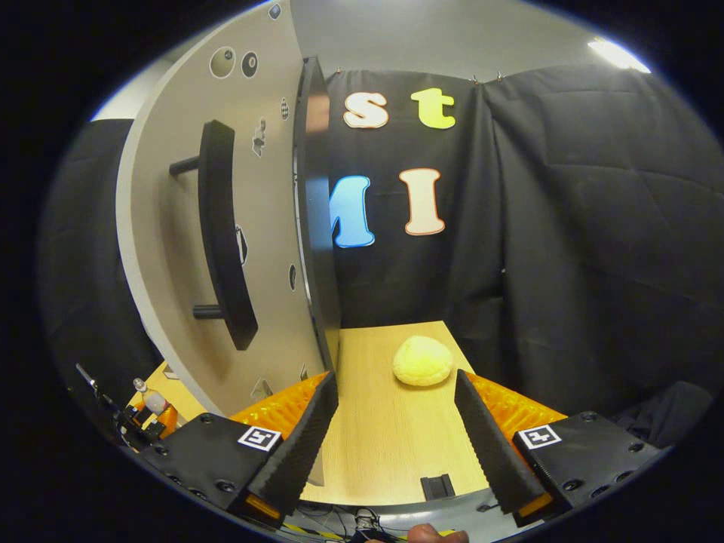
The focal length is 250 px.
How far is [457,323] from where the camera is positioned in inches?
38.72

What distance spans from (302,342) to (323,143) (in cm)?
52.0

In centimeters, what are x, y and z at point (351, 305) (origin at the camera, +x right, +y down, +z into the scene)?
(-4.2, 15.2, 94.1)

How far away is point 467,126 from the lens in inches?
32.67

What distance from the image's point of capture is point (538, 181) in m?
0.611

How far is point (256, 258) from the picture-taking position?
231 millimetres

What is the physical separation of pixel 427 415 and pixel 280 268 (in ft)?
1.649

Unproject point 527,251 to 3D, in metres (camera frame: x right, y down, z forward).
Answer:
(0.562, -0.083, 0.686)

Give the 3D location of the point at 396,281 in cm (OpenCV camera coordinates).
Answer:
(13.5, 4.6, 94.5)

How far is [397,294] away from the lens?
957 mm

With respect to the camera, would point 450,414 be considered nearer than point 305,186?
No

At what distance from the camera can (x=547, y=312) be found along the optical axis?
624 millimetres

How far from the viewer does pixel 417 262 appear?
93.8cm

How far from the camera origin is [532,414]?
0.071 meters

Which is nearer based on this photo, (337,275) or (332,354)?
(332,354)

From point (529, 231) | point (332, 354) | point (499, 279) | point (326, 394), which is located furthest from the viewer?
point (499, 279)

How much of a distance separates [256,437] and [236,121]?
0.248 meters

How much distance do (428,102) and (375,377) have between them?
1264 mm

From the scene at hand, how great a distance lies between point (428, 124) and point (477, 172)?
32.5cm

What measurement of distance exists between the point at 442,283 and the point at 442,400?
0.569 metres

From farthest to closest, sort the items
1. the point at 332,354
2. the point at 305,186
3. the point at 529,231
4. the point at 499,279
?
the point at 499,279
the point at 529,231
the point at 332,354
the point at 305,186

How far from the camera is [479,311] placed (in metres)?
0.917

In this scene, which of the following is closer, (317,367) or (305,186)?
(305,186)
